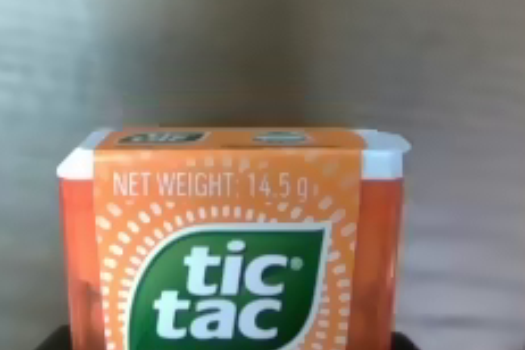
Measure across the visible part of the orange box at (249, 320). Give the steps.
Real size ≈ 3.4 cm
Edge pixels: (71, 320), (392, 320)
Size in pixels = 392 - 71 = 321 px
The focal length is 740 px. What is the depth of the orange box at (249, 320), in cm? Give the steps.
Depth = focal length · real size / size in pixels = 740 · 3.4 / 321 = 7.8 cm
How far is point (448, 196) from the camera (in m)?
0.14
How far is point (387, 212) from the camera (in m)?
0.08
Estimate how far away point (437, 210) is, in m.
0.14
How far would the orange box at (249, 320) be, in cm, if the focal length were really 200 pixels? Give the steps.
Depth = focal length · real size / size in pixels = 200 · 3.4 / 321 = 2.1 cm
